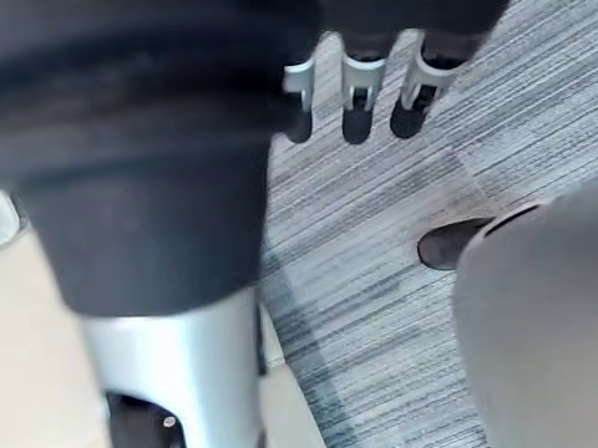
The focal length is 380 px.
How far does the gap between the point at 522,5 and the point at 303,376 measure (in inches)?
25.16

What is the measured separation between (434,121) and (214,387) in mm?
572

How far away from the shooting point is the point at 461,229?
0.498 m

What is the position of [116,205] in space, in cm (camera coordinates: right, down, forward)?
(-2.2, -0.2, 4.5)

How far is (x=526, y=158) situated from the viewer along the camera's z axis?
51.3 centimetres

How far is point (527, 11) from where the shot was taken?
0.535 meters

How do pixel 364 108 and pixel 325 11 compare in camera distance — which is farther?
pixel 364 108

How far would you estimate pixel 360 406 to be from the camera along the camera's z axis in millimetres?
546

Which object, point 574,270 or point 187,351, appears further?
point 574,270

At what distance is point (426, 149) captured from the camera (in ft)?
1.827

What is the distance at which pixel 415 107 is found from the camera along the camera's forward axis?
17.7cm

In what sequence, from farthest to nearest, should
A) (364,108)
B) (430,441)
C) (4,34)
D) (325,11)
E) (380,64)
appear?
(430,441), (364,108), (380,64), (325,11), (4,34)

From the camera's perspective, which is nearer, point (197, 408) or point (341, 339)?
point (197, 408)

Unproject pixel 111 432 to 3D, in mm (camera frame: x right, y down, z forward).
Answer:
(-31, 35, 62)

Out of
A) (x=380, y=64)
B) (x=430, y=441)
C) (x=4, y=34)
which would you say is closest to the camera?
(x=4, y=34)

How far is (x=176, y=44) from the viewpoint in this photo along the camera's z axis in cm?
4.2

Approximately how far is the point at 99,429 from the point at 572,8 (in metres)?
0.737

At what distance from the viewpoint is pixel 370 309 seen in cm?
55.7

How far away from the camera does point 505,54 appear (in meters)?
0.538

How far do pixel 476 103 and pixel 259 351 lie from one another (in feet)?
1.891

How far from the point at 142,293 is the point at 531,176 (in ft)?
1.884

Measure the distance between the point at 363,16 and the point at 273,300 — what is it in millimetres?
564

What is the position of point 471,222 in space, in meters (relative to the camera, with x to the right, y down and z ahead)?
(0.238, -0.002, 0.514)
